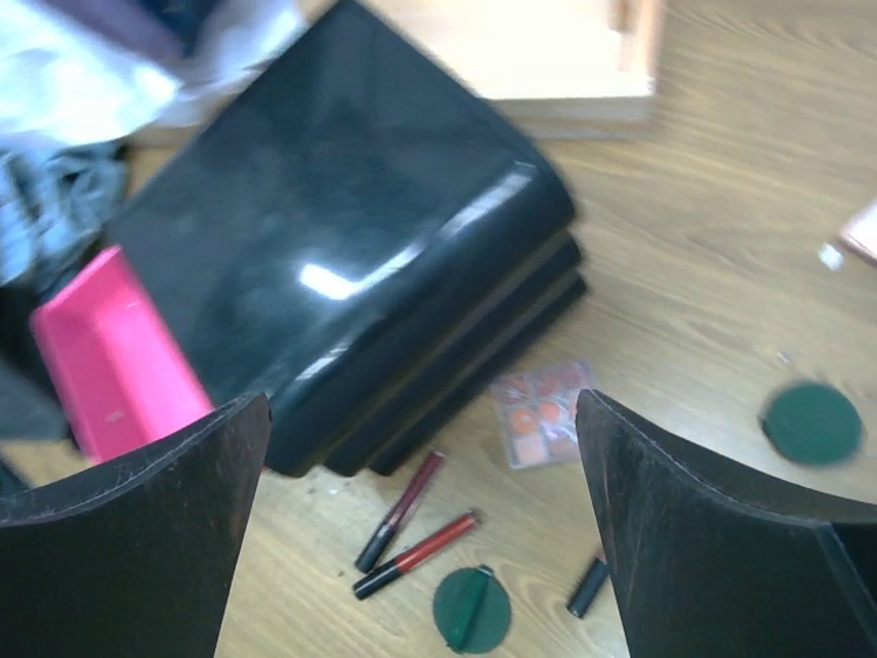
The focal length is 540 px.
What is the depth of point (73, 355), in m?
0.309
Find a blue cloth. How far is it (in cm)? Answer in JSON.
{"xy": [59, 198], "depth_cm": 52.6}
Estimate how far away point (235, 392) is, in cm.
24.4
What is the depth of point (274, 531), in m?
0.422
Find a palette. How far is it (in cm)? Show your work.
Location: (537, 400)
Opposite edges: (538, 370), (557, 463)
Size in the image = √((557 - 538)² + (463 - 370)²) = 95 px
Actual size ≈ 6.5 cm
Depth = focal length · actual size / size in the image = 540 · 6.5 / 95 = 36.9 cm
